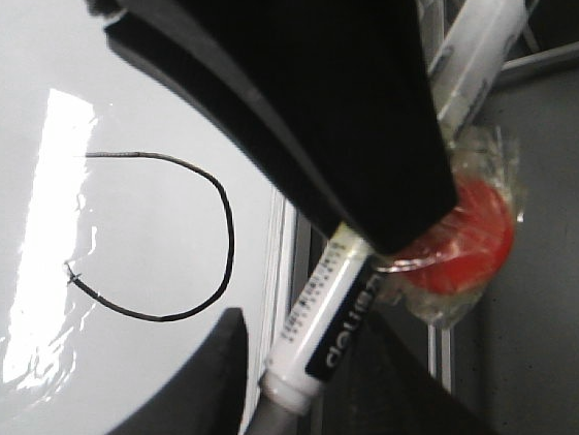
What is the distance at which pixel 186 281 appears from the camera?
1.193ft

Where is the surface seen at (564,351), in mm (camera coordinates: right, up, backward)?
(535, -261, -995)

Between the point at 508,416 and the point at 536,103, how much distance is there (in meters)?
0.689

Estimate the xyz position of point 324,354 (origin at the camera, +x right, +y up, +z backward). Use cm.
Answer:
(0.7, -2.8, -10.6)

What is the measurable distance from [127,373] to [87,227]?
10.6 centimetres

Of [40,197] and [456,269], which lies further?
[40,197]

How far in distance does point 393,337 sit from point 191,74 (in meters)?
0.067

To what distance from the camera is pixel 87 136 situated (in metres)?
0.391

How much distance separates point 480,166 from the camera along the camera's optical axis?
0.378ft

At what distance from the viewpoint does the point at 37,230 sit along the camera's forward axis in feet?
1.211

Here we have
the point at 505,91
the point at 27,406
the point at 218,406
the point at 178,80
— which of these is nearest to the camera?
the point at 218,406

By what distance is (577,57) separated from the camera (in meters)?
1.120

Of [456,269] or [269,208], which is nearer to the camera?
[456,269]

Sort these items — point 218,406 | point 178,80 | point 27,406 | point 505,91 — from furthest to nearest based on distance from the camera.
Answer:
point 505,91
point 27,406
point 178,80
point 218,406

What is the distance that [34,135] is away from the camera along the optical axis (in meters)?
0.389

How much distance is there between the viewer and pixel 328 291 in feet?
0.355

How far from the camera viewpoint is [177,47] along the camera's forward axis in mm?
102

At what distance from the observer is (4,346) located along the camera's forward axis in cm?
34.6

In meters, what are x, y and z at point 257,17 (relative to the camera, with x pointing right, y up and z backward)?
(-0.005, 0.030, -0.076)

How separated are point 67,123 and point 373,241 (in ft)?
1.159

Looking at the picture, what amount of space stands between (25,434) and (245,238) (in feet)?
0.606

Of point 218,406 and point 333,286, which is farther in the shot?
point 333,286

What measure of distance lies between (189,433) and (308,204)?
0.061 m
